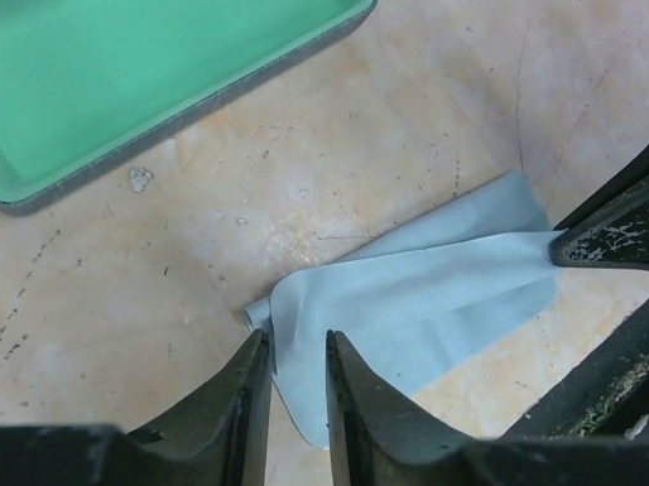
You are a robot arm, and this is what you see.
The separation between the fingertips and the light blue cloth at <416, 299> measures 2.6 inches.
